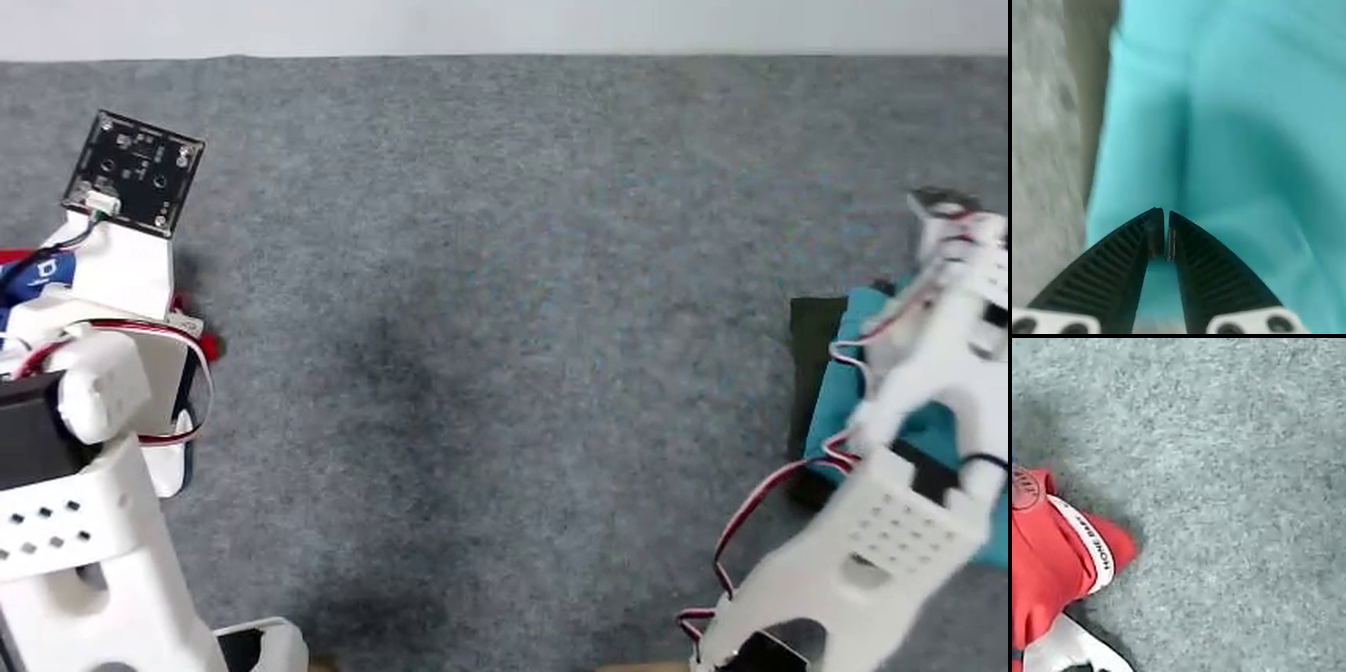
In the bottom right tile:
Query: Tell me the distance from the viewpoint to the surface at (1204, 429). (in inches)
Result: 13.0 in
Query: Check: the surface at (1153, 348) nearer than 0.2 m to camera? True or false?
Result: false
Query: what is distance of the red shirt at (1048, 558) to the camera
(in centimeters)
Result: 27.6 cm
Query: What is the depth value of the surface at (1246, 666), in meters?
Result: 0.301 m
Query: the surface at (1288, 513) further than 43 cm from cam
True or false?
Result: false
